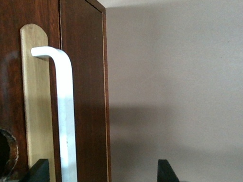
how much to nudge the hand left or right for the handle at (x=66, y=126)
0.029 m to the left
